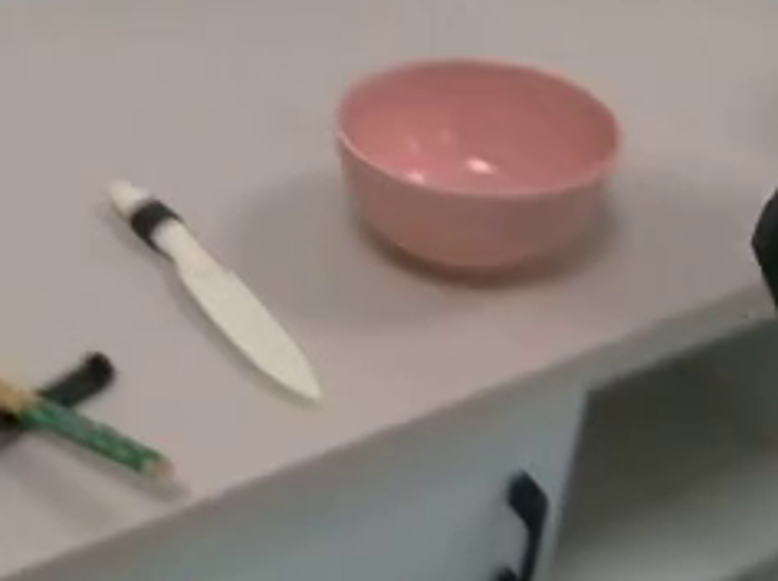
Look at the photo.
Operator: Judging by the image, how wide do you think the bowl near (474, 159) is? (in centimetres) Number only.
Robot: 13.0
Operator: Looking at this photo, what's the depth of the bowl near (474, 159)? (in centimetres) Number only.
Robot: 62.5
